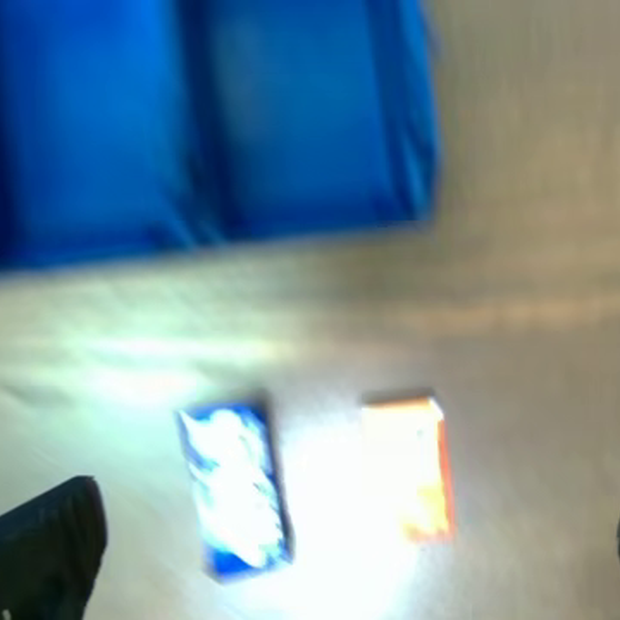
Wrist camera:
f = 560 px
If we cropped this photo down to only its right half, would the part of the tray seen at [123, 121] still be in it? No
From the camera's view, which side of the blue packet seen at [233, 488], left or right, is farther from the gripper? Left
